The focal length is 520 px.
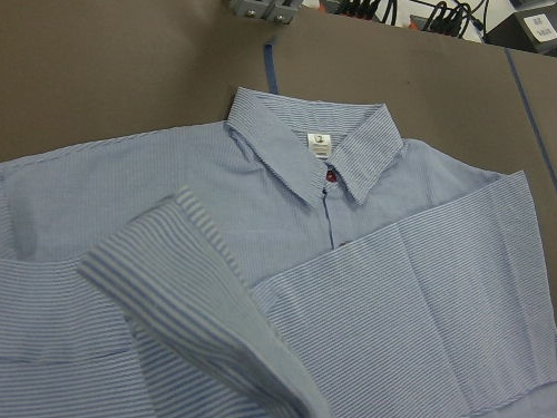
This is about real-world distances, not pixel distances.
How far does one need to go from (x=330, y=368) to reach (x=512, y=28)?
71.1cm

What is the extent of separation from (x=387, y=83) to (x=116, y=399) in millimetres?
418

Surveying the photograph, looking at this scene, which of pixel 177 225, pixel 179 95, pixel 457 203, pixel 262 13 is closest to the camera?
pixel 177 225

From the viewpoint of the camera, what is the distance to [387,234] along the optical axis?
48.9 cm

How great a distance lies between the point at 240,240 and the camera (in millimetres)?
413

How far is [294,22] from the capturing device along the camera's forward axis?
1.740ft

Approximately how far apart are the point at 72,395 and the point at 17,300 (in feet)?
0.22

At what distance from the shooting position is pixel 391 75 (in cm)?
57.8

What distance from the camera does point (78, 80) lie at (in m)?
0.39

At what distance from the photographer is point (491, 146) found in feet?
2.04

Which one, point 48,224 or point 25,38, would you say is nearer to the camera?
point 48,224

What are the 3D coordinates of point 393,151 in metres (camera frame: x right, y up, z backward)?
(0.116, 0.058, -0.518)

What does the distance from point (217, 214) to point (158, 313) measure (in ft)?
0.80

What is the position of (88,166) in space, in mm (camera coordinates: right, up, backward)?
(-137, 31, -375)

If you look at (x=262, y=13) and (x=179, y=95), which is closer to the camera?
(x=179, y=95)

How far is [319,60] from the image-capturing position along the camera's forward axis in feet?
1.74

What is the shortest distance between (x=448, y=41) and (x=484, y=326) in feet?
1.19

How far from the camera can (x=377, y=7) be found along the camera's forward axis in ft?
2.29

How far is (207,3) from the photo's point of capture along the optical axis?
0.48m

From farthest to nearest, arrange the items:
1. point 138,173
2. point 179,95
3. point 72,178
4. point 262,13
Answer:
point 262,13, point 179,95, point 138,173, point 72,178

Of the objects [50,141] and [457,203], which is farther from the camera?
[457,203]

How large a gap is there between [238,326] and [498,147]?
0.55 m

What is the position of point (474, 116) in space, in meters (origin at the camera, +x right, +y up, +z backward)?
(0.239, 0.113, -0.627)
